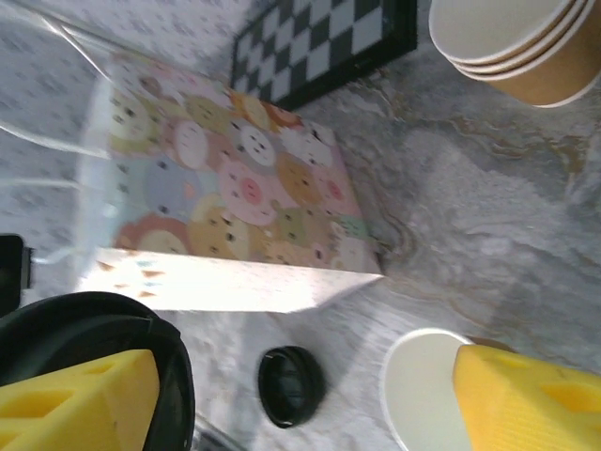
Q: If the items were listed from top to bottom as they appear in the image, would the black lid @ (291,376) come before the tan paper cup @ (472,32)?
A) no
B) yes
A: A) no
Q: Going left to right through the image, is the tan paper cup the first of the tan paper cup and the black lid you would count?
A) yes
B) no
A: B) no
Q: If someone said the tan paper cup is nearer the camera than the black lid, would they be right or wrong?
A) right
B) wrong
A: A) right
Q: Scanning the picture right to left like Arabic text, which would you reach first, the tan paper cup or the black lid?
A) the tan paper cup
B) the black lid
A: A) the tan paper cup
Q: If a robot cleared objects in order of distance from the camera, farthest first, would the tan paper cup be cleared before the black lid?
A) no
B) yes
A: A) no
